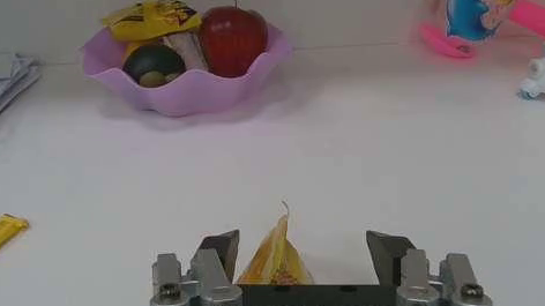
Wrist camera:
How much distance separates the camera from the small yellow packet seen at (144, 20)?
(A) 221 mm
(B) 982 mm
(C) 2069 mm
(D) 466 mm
D
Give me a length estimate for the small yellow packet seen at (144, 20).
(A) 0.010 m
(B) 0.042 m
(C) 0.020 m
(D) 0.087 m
D
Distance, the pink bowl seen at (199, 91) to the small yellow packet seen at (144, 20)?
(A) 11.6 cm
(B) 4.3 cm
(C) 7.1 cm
A
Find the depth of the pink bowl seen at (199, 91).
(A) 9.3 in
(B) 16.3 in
B
